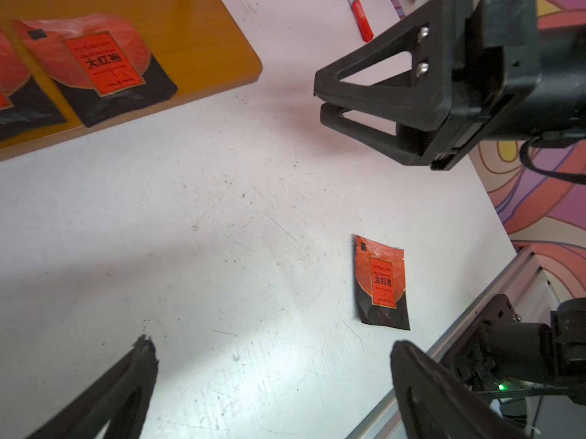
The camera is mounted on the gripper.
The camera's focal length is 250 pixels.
Q1. Distance from pixel (363, 419) to pixel (529, 22)? (in m)
A1. 0.284 meters

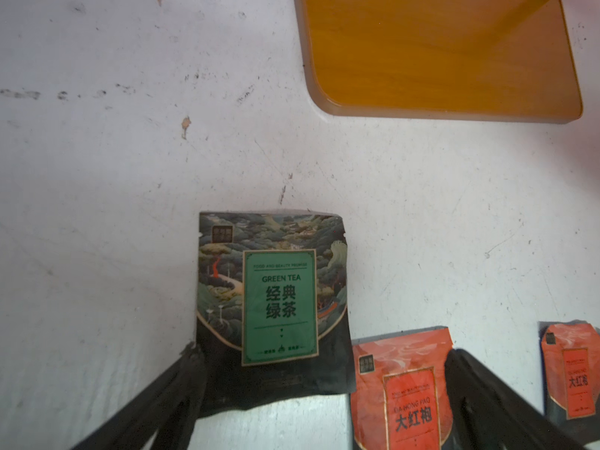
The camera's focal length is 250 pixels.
Q2. Distance from pixel (230, 272) to pixel (34, 33)? (in m)
A2. 0.125 meters

